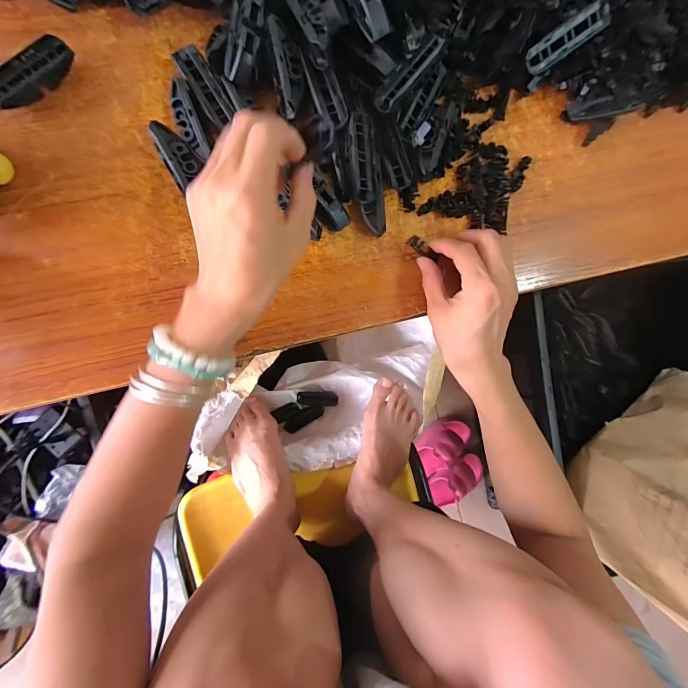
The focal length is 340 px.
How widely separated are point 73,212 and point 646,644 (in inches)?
20.55

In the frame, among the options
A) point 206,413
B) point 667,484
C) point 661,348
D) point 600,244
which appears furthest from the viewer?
point 661,348

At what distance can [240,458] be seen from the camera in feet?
1.601

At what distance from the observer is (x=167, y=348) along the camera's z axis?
0.221 metres

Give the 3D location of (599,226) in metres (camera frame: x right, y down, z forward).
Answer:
(0.254, -0.117, 0.340)

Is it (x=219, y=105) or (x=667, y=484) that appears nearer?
(x=219, y=105)

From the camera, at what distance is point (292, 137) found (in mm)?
204

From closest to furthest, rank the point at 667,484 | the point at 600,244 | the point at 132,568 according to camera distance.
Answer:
the point at 132,568
the point at 600,244
the point at 667,484

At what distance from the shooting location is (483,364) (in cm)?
28.1

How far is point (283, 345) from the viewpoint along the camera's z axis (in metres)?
0.303

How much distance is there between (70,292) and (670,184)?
57.9 cm

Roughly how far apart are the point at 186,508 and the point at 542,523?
17.32 inches

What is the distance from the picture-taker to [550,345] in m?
0.727

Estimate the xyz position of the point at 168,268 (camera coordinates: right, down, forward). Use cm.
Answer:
(-15.0, -6.4, 29.2)

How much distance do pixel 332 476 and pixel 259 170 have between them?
1.456 ft

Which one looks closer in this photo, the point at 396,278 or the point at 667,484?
the point at 396,278

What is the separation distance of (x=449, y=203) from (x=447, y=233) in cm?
2.6

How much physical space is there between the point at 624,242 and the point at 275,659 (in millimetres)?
449

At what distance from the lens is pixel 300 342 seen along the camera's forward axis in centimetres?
30.5

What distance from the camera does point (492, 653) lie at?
0.177 metres

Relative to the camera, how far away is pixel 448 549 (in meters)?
0.258

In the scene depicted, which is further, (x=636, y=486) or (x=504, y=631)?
(x=636, y=486)

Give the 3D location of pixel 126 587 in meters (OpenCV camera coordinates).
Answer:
(-0.140, 0.157, 0.220)
